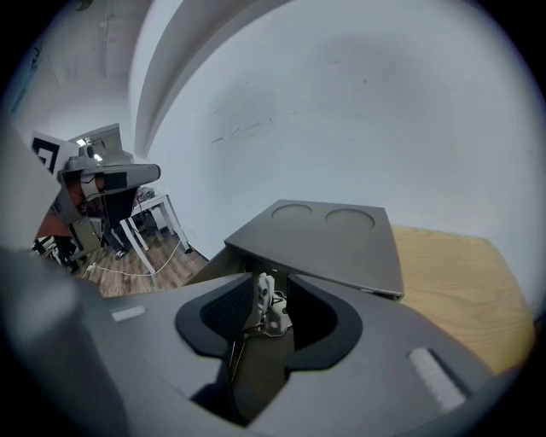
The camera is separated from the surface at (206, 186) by 57.6 centimetres.
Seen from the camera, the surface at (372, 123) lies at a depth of 17.1 centimetres.
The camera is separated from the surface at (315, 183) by 29.0 centimetres.
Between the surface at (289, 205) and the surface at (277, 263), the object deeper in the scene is the surface at (289, 205).
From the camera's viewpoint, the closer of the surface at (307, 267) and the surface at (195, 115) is the surface at (307, 267).
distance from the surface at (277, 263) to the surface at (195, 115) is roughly 64.3 centimetres
